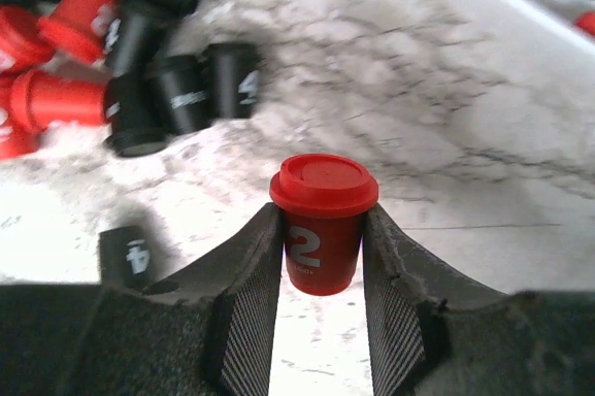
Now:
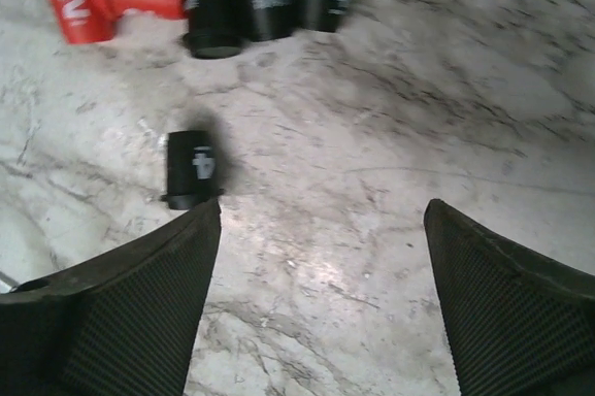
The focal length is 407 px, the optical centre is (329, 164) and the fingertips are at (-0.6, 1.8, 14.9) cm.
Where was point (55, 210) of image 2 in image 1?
out of view
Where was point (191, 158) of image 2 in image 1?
[125, 254]
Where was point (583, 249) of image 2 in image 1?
[504, 276]
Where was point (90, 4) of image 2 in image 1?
[12, 122]
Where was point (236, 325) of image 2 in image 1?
out of view
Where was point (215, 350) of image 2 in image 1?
out of view
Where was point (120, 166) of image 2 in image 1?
[50, 275]
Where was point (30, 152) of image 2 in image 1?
out of view
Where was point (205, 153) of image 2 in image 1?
[139, 246]
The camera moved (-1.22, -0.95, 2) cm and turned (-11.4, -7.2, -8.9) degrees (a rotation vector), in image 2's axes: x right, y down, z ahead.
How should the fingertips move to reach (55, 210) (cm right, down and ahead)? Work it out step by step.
In image 1: out of view, so can't triangulate
Estimated depth ≈ 26.5 cm
Right of the camera ≈ -18.1 cm
Down from the camera ≈ 3.1 cm
Offset = (right, down, depth) − fingertips = (-18.1, 3.1, 26.5) − (-0.6, 1.8, 14.9) = (-17.5, 1.3, 11.6) cm
If I closed now, would that point be between the fingertips? no
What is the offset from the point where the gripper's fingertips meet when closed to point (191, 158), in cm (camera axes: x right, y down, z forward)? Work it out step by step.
In image 1: (125, 254)
Lens distortion: small
Corrected for the turn = (125, 254) rotated by (11.4, 7.2, 8.9) degrees = (184, 143)
Shift in y = 143 − 158 = -15 px
Pixels from centre = 143 − 164 = -21 px
Depth = (focal length × move down − pixels from centre × move ahead) ÷ shift = (407 × (-0.95) − (-21) × 2) ÷ (-15) = (-386.65 − (-42)) ÷ (-15) = -344.65 ÷ (-15) = 23.0 cm
Right of the camera = (x − centre x) × depth ÷ focal length = (191 − 329) × 23.0 ÷ 407 = -7.8 cm
Down from the camera = (y − centre y) × depth ÷ focal length = (158 − 164) × 23.0 ÷ 407 = -0.3 cm
Offset = (right, down, depth) − fingertips = (-7.8, -0.3, 23.0) − (-0.6, 1.8, 14.9) = (-7.2, -2.1, 8.1) cm
If I closed now, would that point be between the fingertips? no
